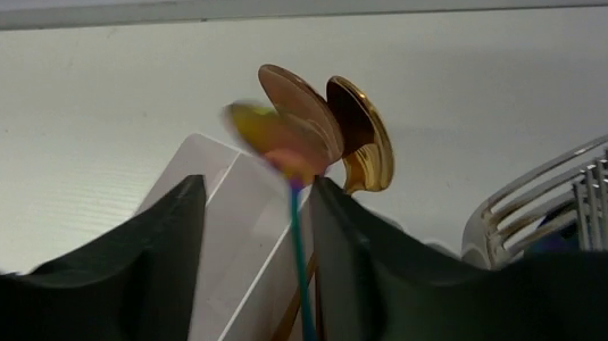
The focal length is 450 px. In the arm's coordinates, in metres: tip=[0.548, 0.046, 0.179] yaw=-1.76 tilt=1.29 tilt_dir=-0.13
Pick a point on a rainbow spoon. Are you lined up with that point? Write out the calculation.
Rainbow spoon: at (272, 135)
Where the gripper would land if it went straight down: (287, 223)
Gap right in the image ~ 0.004 m
Gap up in the image ~ 0.019 m
Image right, in the arm's axes = (cos(yaw), sin(yaw)) = (cos(-1.76), sin(-1.76)) = (-0.188, -0.982)
Image up, in the arm's axes = (-sin(yaw), cos(yaw)) = (0.982, -0.188)
Move = gap right * image right + gap up * image up = 0.004 * (-0.188, -0.982) + 0.019 * (0.982, -0.188) = (0.018, -0.007) m
Goal = tip + move = (0.548, 0.046) + (0.018, -0.007) = (0.566, 0.039) m
Length of the move = sqrt(0.018**2 + (-0.007)**2) = 0.019 m
Lined up (within 0.02 m)? 0.019 < 0.02, so yes
